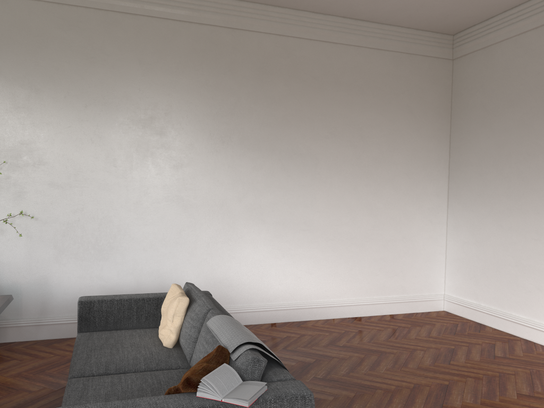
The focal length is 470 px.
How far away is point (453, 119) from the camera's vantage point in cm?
679

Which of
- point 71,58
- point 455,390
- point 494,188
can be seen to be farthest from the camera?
point 494,188

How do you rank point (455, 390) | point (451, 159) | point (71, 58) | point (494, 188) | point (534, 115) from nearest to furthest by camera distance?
point (455, 390) < point (71, 58) < point (534, 115) < point (494, 188) < point (451, 159)

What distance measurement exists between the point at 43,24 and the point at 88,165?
156cm

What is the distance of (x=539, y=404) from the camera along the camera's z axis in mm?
3796

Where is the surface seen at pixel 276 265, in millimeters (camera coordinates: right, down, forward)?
(58, 656, 6050)

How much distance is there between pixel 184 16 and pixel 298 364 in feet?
13.4

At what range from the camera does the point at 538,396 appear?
3.95 m

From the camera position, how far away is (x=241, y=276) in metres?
5.90

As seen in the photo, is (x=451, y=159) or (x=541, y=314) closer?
(x=541, y=314)

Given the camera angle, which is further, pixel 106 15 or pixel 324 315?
pixel 324 315

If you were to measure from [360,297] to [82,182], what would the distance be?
152 inches

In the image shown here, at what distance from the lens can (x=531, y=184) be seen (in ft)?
18.2

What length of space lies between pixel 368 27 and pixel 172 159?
3.18 meters

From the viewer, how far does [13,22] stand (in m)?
4.95

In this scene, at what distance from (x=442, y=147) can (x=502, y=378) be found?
3.53m

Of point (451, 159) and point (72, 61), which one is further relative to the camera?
point (451, 159)

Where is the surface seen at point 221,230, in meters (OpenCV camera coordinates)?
(-0.62, 0.20, 5.79)

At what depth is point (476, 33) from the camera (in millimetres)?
6330

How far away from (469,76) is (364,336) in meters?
3.85

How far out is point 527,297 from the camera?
220 inches

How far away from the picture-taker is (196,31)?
18.3 ft

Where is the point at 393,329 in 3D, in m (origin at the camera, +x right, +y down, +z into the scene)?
(1.51, 1.43, 5.86)
